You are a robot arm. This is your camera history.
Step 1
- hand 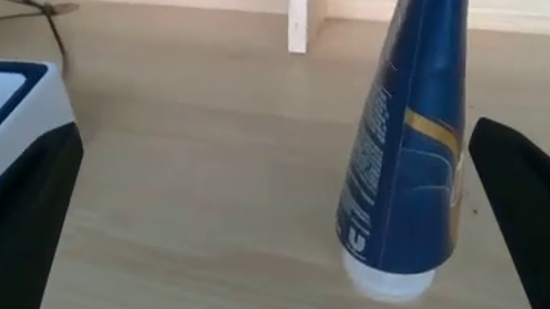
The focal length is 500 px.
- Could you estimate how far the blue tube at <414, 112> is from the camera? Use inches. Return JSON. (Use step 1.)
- {"estimate_in": 6.9}
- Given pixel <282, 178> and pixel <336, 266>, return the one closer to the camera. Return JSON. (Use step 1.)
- {"estimate": "pixel <336, 266>"}
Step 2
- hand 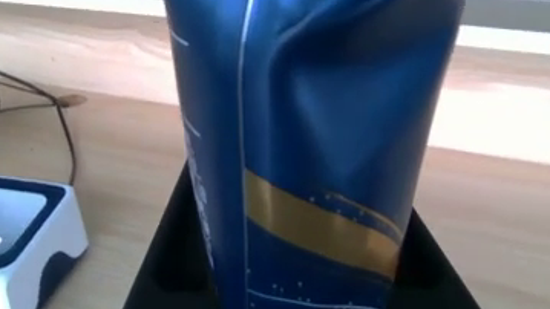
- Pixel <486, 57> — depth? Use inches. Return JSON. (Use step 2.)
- {"estimate_in": 20.4}
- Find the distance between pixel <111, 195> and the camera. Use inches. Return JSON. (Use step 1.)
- {"estimate_in": 13.0}
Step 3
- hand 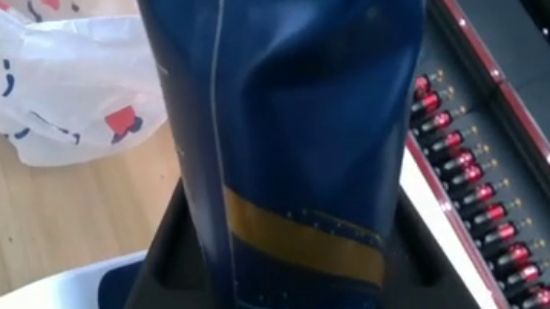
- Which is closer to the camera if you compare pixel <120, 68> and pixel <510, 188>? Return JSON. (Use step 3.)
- {"estimate": "pixel <120, 68>"}
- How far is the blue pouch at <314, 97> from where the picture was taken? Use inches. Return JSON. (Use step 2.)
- {"estimate_in": 2.1}
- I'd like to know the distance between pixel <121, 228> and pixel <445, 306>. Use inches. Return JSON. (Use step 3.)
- {"estimate_in": 9.4}
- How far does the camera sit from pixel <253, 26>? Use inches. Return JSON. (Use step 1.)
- {"estimate_in": 21.5}
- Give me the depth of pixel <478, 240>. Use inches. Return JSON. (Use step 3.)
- {"estimate_in": 64.8}
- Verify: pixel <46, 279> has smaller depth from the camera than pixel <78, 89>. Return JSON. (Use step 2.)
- {"estimate": true}
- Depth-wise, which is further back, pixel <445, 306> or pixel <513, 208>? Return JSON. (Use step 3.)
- {"estimate": "pixel <513, 208>"}
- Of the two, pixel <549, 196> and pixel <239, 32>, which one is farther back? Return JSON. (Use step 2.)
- {"estimate": "pixel <549, 196>"}
